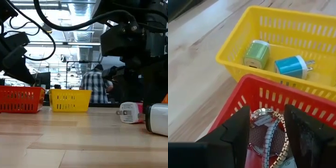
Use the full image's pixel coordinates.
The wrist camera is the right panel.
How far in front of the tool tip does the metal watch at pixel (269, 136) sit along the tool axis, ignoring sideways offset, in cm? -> 1.7 centimeters
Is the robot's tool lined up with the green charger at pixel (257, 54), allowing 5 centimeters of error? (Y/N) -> Y
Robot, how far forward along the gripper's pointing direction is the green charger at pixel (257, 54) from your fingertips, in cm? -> 10.7 centimeters
